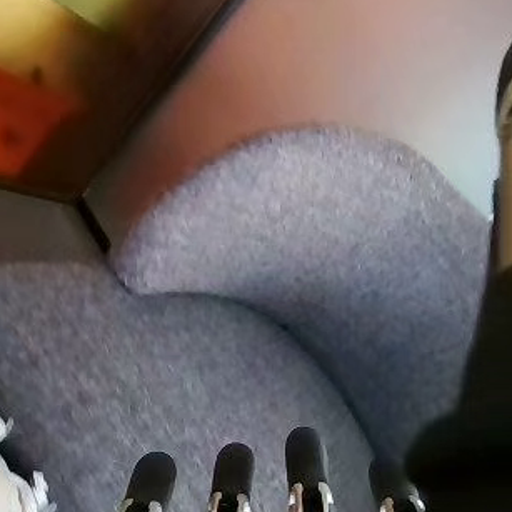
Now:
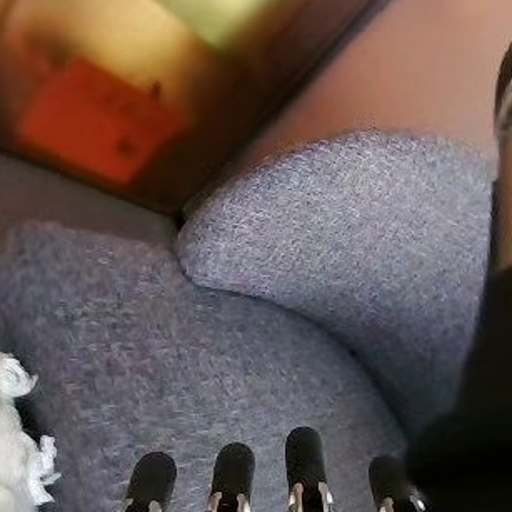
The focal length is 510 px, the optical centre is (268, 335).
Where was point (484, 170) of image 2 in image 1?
[381, 153]
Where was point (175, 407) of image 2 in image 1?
[149, 421]
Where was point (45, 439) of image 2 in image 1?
[35, 476]
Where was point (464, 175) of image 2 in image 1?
[365, 158]
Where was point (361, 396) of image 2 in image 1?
[296, 367]
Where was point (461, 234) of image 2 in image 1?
[367, 210]
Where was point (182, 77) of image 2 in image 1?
[64, 59]
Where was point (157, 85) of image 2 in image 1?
[37, 70]
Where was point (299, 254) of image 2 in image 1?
[229, 250]
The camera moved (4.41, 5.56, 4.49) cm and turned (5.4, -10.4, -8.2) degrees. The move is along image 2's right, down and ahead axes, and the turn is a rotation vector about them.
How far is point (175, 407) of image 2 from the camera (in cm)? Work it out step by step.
Match in image 1: (149, 421)
Lens distortion: small
Corrected for the turn = (149, 421) rotated by (-5.4, 10.4, 8.2) degrees = (228, 457)
Shift in x = 228 - 175 = 53 px
Pixels from centre = 228 - 268 = -40 px
Depth = (focal length * move right - pixels from centre * move ahead) / shift = (510 * 4.41 - (-40) * 4.49) / 53 = (2249.1 - (-179.6)) / 53 = 2428.7 / 53 = 45.8 cm
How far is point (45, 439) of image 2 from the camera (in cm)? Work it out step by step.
Match in image 1: (35, 476)
Lens distortion: small
Corrected for the turn = (35, 476) rotated by (-5.4, 10.4, 8.2) degrees = (115, 491)
Shift in x = 115 - 45 = 70 px
Pixels from centre = 115 - 268 = -153 px
Depth = (focal length * move right - pixels from centre * move ahead) / shift = (510 * 4.41 - (-153) * 4.49) / 70 = (2249.1 - (-686.97)) / 70 = 2936.07 / 70 = 41.9 cm
